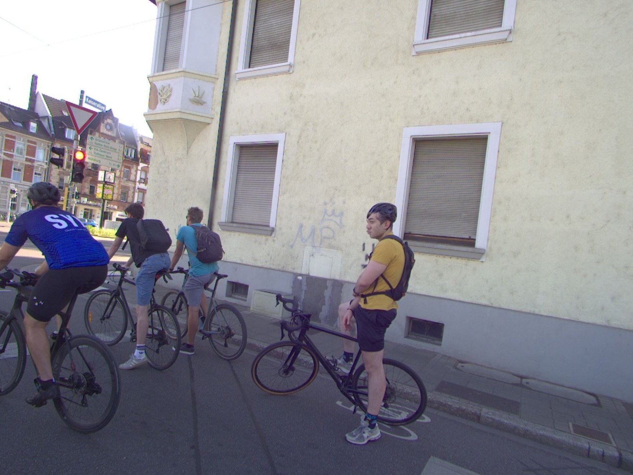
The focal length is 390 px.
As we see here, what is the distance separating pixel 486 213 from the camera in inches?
246

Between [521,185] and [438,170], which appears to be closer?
[521,185]

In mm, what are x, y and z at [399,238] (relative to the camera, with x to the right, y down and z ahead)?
(694, 11, 3330)

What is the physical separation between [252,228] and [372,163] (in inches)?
111

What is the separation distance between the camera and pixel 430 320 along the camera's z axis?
6.44m

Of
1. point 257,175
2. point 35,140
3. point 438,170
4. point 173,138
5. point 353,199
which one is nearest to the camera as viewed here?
point 438,170

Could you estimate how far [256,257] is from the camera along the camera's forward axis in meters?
8.31

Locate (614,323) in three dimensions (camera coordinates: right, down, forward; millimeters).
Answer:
(3973, 1109, 5406)

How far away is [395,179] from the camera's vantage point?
696 cm

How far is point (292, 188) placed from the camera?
7.98m

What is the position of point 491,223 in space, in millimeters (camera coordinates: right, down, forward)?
(2699, -204, 6197)

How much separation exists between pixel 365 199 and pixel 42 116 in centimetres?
6447

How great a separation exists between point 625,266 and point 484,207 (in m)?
1.90

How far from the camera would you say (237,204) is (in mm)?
8886

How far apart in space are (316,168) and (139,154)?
66668 millimetres

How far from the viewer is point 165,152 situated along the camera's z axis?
9.88 meters

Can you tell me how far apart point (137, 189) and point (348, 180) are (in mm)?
66384

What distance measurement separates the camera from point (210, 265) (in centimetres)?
501

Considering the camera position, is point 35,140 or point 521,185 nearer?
point 521,185

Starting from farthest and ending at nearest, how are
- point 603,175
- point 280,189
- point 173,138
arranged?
point 173,138 → point 280,189 → point 603,175

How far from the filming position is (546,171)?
593 cm

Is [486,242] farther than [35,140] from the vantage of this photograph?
No

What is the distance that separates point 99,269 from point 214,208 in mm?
6241
